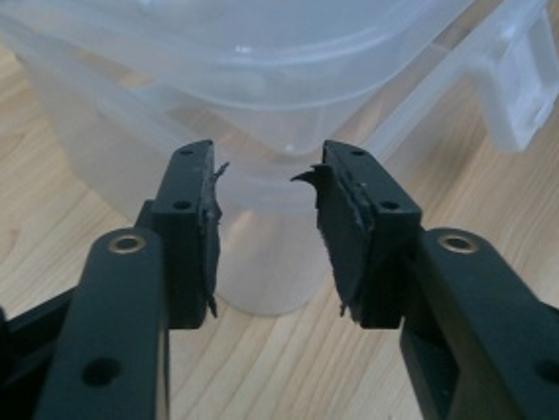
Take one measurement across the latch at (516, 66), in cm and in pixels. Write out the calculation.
Physical span: about 6.4 cm
Endpoints: (513, 13), (522, 148)
Apparent span = sqrt((522 - 513)^2 + (148 - 13)^2) = 135 px
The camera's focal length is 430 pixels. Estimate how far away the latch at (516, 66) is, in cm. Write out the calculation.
Depth = focal length * physical span / apparent span = 430 * 6.4 / 135 = 20.4 cm
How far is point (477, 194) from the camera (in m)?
0.243
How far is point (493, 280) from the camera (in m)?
0.066
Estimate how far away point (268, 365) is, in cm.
18.3
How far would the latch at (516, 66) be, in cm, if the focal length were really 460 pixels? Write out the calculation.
Depth = focal length * physical span / apparent span = 460 * 6.4 / 135 = 21.8 cm
